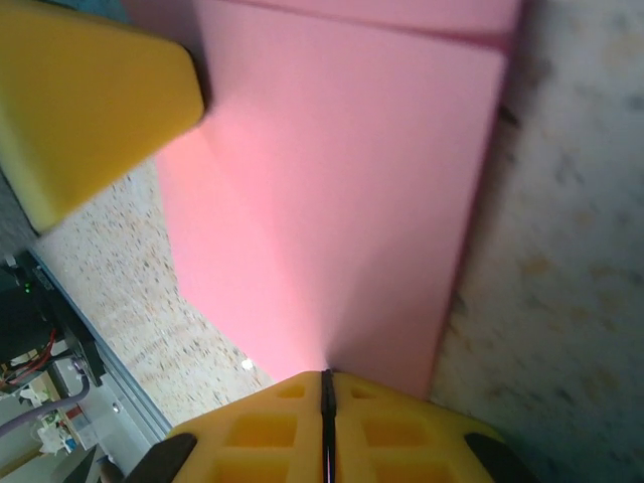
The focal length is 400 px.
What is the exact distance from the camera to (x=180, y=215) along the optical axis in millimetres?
117

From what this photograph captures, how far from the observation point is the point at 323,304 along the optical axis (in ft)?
0.27

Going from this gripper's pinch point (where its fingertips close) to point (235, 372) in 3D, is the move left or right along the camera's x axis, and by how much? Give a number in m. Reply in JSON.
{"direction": "left", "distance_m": 0.031}

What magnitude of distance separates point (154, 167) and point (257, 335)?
58mm

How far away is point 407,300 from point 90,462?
1.87 m

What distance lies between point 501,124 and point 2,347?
0.43m

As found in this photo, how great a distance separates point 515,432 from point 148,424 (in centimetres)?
30.1

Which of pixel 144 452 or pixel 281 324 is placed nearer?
pixel 281 324

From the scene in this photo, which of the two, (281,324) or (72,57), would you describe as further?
(281,324)

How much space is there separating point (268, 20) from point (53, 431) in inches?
104.29

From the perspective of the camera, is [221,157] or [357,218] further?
[221,157]

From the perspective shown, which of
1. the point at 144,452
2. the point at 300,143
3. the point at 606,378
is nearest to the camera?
the point at 606,378

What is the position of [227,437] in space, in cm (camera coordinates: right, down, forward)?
(-1.5, 3.1, 6.3)

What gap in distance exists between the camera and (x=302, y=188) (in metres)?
0.07

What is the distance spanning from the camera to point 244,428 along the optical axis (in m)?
0.07

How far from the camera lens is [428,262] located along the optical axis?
0.198 feet

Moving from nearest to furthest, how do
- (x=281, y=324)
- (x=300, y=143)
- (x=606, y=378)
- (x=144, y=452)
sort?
1. (x=606, y=378)
2. (x=300, y=143)
3. (x=281, y=324)
4. (x=144, y=452)

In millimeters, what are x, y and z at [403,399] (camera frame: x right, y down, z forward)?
(15, 29, 74)

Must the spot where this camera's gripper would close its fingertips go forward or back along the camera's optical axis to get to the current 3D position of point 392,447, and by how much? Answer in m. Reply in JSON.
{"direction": "back", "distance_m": 0.034}

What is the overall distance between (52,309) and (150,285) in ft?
0.87

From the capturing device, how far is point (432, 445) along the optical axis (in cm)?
6.0

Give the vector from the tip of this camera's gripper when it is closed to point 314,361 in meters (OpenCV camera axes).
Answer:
(-0.004, -0.007, 0.002)

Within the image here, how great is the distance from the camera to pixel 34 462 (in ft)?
6.99

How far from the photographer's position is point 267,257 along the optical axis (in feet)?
0.30

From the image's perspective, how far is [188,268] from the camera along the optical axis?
12.8cm

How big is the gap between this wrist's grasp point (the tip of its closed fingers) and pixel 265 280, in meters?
0.03

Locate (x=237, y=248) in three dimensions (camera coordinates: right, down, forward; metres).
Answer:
(-0.022, 0.001, 0.100)
